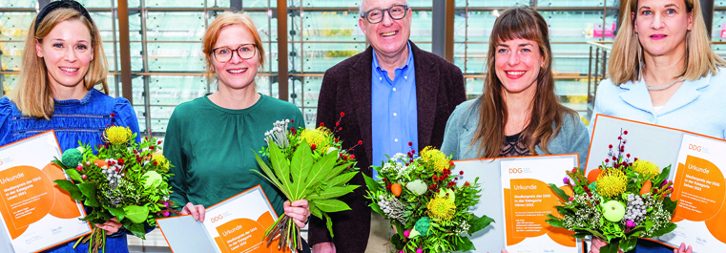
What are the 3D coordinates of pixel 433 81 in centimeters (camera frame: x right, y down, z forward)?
(29, -18, 234)

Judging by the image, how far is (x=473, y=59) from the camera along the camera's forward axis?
11485 mm

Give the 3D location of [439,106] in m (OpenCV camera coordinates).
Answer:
(0.31, -0.08, 2.32)

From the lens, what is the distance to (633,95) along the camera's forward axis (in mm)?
1873

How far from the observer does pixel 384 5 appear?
234 centimetres

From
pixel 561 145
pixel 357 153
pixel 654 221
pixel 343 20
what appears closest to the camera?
pixel 654 221

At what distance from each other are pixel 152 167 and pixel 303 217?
50 centimetres

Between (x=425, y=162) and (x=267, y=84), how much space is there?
10.6 m

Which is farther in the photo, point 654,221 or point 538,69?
point 538,69

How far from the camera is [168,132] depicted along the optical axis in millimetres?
2075

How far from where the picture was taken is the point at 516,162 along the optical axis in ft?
5.84

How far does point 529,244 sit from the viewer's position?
1.80 metres

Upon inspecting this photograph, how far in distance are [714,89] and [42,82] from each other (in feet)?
7.16

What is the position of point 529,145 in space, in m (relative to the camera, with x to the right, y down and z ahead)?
(0.54, 0.06, 1.84)

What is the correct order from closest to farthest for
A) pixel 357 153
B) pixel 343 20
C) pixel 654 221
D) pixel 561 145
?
1. pixel 654 221
2. pixel 561 145
3. pixel 357 153
4. pixel 343 20

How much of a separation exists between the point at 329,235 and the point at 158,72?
1090 centimetres

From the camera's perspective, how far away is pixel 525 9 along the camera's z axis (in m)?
1.87

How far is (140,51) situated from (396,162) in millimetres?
11540

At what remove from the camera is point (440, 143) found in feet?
7.56

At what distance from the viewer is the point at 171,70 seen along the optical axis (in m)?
12.2

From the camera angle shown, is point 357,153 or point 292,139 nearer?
point 292,139

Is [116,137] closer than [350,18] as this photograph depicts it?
Yes

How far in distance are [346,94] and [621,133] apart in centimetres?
104
